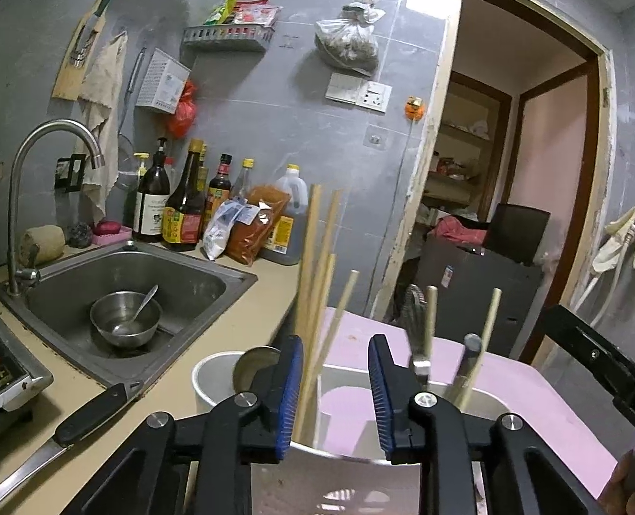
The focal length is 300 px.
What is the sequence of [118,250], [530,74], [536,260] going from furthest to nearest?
1. [530,74]
2. [536,260]
3. [118,250]

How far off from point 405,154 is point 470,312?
83.9cm

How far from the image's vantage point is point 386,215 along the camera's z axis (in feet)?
2.620

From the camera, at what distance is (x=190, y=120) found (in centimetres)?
73.1

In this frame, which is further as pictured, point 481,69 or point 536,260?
point 481,69

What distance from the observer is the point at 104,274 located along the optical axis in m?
0.524

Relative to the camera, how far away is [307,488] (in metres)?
0.110

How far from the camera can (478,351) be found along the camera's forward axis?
0.159m

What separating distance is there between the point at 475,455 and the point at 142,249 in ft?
2.374

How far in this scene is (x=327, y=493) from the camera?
0.109 m

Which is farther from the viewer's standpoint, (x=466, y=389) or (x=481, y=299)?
(x=481, y=299)

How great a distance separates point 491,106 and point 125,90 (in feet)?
7.608

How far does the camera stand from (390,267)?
83.2 cm

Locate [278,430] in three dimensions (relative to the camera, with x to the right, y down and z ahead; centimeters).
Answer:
(-1.1, 4.5, 6.7)

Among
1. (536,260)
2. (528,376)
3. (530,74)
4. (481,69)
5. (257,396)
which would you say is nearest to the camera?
(257,396)

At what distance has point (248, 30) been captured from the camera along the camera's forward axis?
612mm

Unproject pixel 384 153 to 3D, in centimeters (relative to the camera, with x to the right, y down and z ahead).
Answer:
(18.1, -28.7, 75.9)

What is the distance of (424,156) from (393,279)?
0.371 meters

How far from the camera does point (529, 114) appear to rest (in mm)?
1455

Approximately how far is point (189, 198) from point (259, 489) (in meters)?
0.649

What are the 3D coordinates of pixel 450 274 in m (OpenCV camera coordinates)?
(0.602, 0.075, 1.239)

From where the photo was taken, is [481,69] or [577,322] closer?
[577,322]

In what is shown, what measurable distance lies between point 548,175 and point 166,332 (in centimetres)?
184.3
